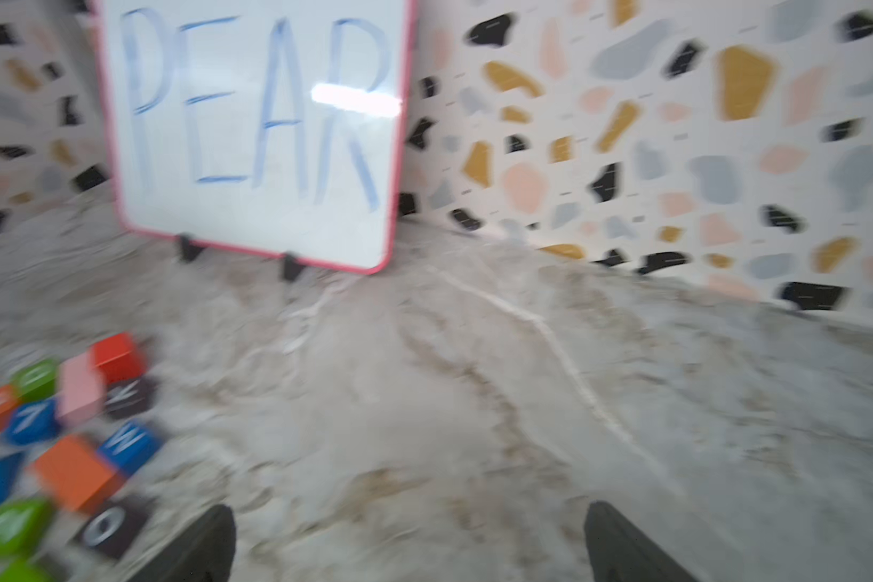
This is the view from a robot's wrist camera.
(1) fingertips to the whiteboard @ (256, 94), full move in tool frame pls
In centimetres, please.
Solution: Reaching the whiteboard means the fingers travel 16.3 centimetres to the left, 11.5 centimetres up and 36.6 centimetres forward.
(2) Is the plain green block @ (32, 383) positioned to the left or right of the gripper in this frame?
Solution: Relative to the end effector, the plain green block @ (32, 383) falls on the left.
(3) How far in front of the end effector tip, along its axis, is the plain green block @ (32, 383)? In centimetres, please.
Solution: The along-axis distance from the fingertips to the plain green block @ (32, 383) works out to 18.4 centimetres.
